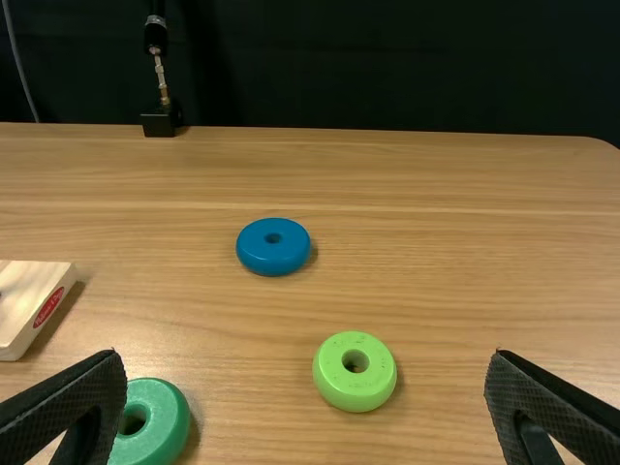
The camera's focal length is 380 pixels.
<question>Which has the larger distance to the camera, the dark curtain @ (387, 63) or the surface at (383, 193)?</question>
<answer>The dark curtain @ (387, 63).</answer>
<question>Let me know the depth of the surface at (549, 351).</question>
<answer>272 millimetres.</answer>
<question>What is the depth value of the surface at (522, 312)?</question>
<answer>301 millimetres.</answer>
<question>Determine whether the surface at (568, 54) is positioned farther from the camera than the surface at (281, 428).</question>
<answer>Yes.</answer>
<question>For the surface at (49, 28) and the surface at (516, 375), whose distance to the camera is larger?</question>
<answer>The surface at (49, 28).</answer>
